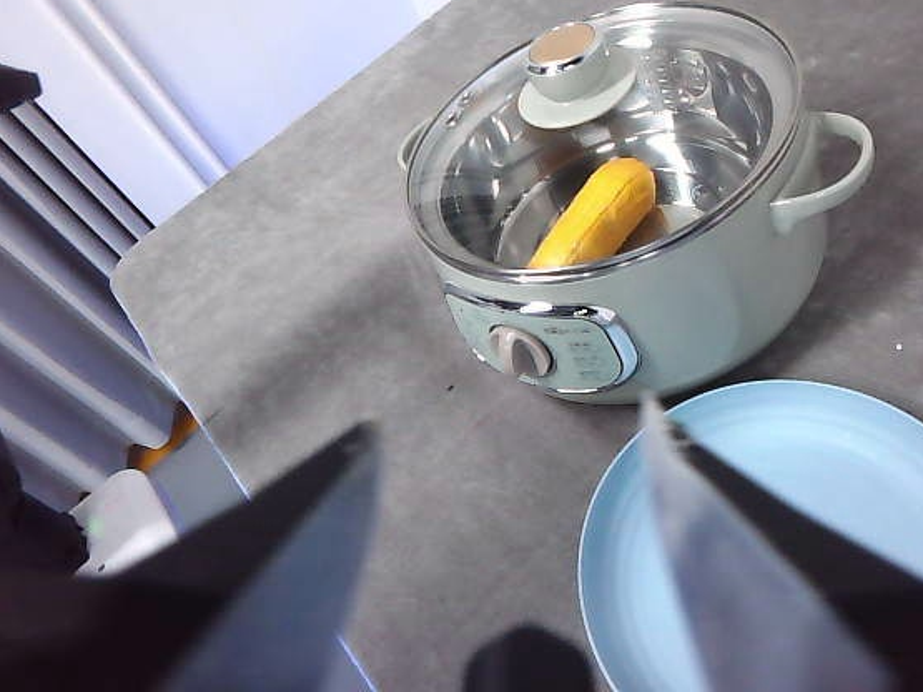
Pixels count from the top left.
Which side of the image is free of the empty light-blue plate located at (x=853, y=476), right or left?
=> left
Would a rule saying the gripper must be to the left of the steamer located at (x=702, y=295), in the camera's view, be satisfied?
=> yes
